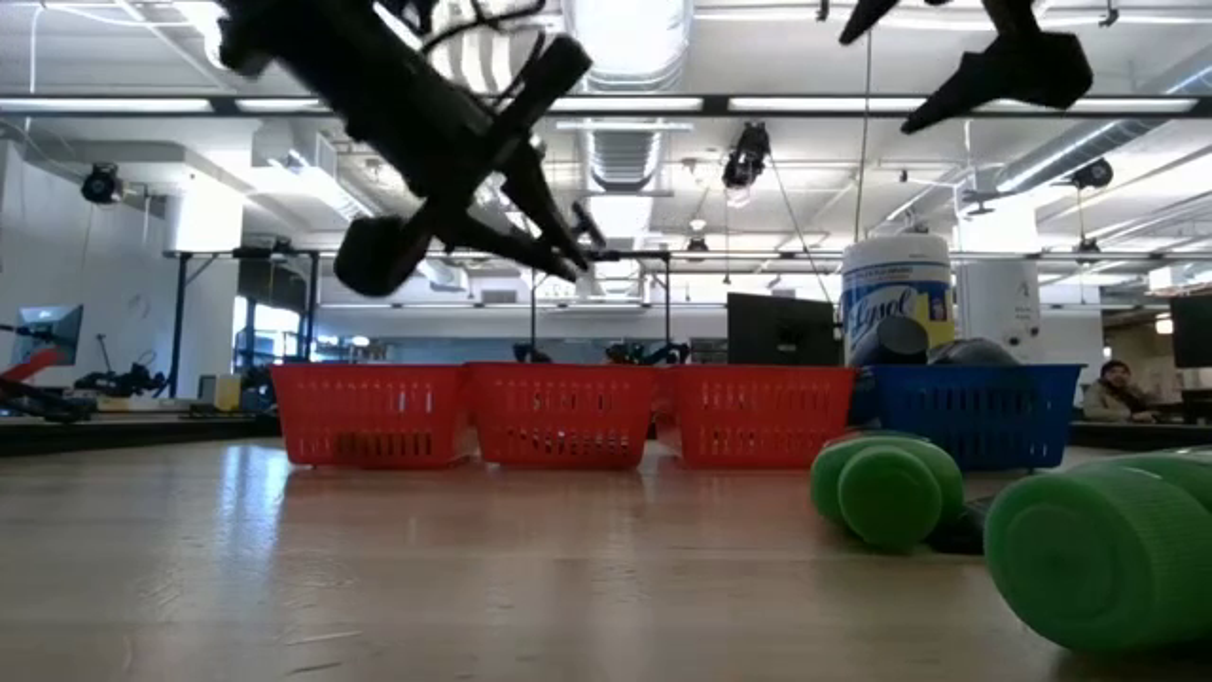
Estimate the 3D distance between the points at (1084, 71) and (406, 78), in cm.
39.5
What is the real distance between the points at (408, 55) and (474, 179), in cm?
7.0
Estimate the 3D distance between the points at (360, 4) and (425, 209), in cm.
10.6
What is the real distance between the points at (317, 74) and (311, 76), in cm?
0.4
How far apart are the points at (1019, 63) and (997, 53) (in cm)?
3.1
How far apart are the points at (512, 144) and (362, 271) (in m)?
0.110
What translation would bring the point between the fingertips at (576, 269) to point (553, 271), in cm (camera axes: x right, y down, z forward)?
-1.3, 0.2, -1.0
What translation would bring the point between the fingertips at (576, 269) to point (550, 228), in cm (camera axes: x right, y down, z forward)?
-1.4, -2.1, -2.7
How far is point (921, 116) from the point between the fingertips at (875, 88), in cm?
3.8
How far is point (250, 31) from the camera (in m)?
0.307
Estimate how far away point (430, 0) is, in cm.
32.6
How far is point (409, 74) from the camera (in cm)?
31.0
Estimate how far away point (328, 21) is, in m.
0.303
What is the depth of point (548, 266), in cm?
36.8
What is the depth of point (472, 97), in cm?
35.9
